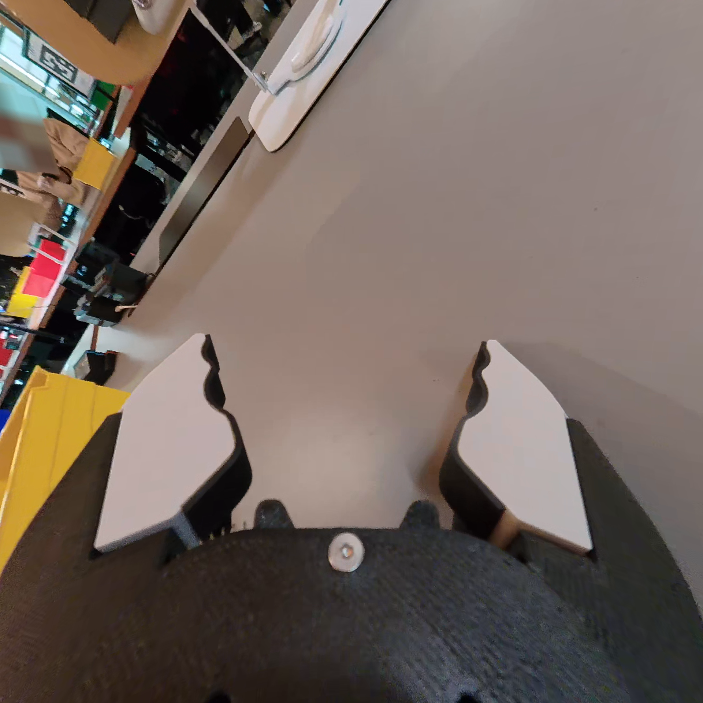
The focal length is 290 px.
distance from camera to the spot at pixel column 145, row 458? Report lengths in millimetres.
about 70 millimetres
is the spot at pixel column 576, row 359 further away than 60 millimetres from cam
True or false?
true
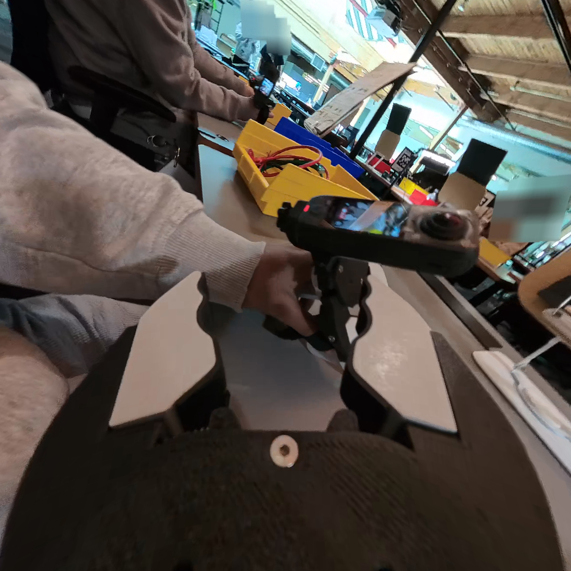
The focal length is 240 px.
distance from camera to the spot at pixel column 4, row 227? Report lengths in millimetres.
about 152 millimetres
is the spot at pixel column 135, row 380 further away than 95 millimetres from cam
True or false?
false
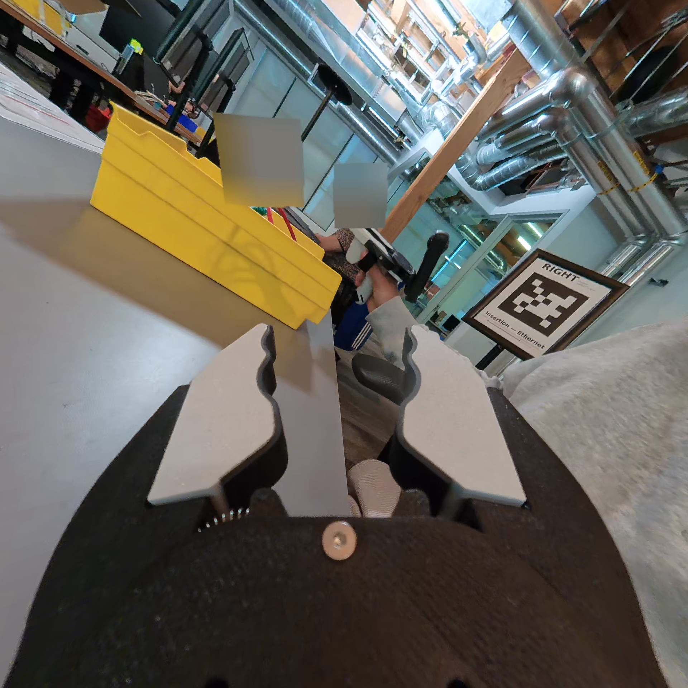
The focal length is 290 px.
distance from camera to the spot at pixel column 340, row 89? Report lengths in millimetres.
about 2718 millimetres
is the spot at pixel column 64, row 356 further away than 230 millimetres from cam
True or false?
false
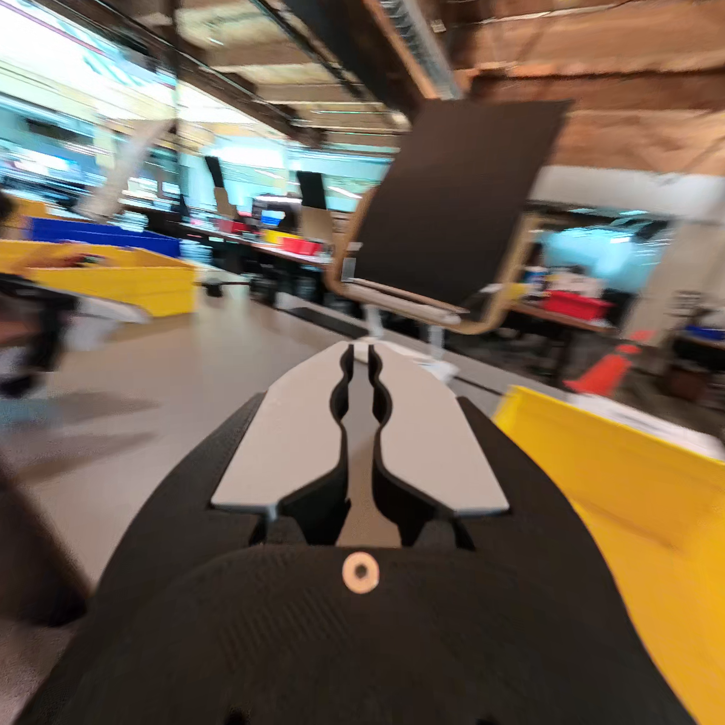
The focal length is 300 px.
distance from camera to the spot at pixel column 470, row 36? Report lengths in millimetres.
about 3519 millimetres
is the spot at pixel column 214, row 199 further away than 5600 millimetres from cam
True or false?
false
